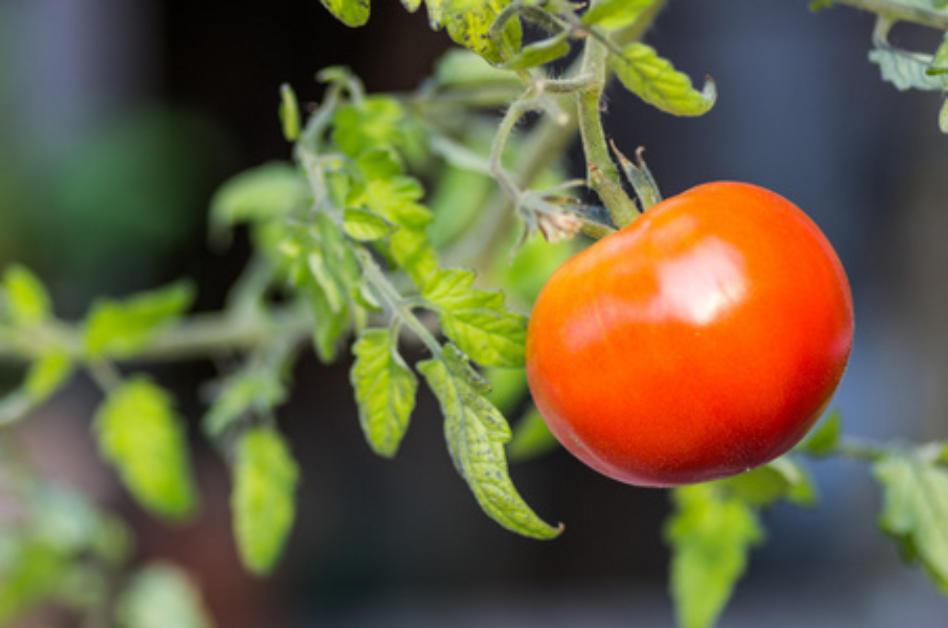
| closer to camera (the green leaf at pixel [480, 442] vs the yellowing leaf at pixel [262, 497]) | The green leaf |
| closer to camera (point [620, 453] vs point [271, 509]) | Point [620, 453] |
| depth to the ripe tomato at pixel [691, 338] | 352 mm |
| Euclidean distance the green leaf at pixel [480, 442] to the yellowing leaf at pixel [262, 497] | 188 mm |
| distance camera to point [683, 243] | 357 mm |
